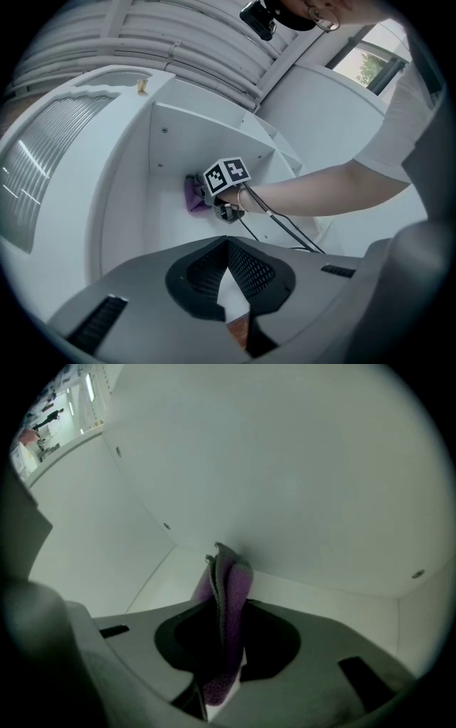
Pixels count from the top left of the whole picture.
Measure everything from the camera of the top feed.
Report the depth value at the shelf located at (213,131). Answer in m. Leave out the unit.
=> 0.255
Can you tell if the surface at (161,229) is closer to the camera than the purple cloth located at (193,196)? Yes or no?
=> yes
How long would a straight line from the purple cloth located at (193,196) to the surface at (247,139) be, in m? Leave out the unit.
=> 0.248
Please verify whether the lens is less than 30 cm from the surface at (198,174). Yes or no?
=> no
